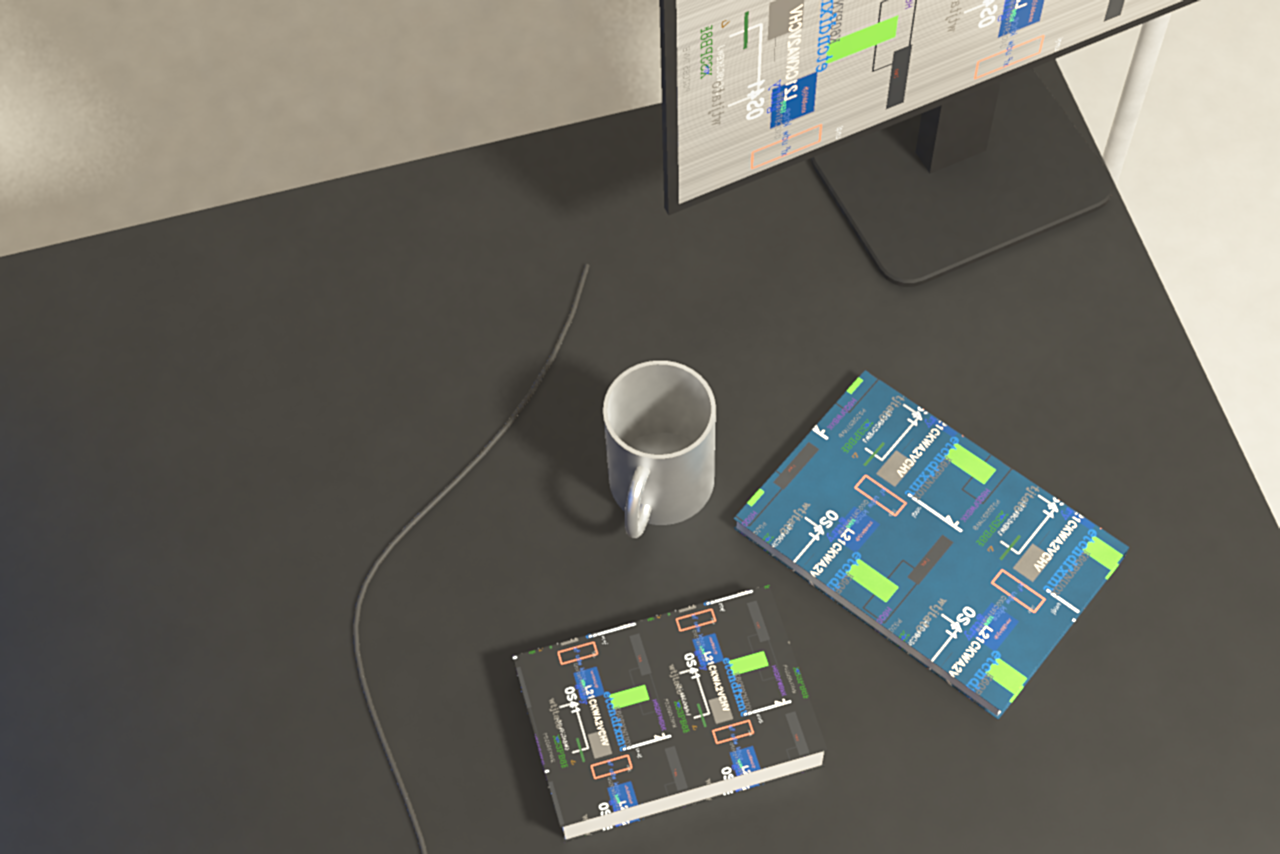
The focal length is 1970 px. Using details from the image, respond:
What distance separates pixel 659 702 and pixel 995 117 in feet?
2.020

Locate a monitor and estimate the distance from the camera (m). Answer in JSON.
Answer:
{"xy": [875, 76], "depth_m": 1.497}

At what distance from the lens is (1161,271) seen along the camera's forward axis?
8.229ft

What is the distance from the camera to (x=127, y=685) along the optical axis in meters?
1.482

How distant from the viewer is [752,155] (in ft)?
4.960

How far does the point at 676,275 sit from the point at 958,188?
252 mm

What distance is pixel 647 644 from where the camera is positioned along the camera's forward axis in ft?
4.753

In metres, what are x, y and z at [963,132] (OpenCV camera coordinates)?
(0.270, -0.245, 1.644)

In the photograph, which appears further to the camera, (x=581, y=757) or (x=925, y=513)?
(x=925, y=513)

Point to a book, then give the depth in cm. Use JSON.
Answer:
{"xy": [931, 542], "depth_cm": 150.2}

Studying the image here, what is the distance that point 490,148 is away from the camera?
5.618 feet

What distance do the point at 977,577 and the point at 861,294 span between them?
275mm

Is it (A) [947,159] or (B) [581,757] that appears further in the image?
(A) [947,159]

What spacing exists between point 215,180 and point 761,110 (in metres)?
1.322

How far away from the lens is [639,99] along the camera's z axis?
8.728ft

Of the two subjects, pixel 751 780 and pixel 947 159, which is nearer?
pixel 751 780

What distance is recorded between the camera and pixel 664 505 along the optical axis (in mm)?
1505

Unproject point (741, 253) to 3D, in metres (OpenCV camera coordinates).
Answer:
(0.085, -0.145, 1.654)

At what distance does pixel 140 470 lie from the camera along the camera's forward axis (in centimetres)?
156.9
